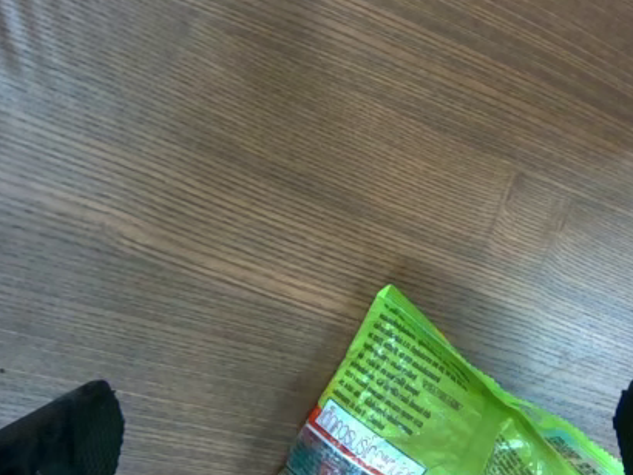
forward gripper travel left to the green packet at (420, 437): 79 mm
left or right from the gripper to the green packet at (420, 437): right
Aim at the green packet at (420, 437) image vertical direction: down
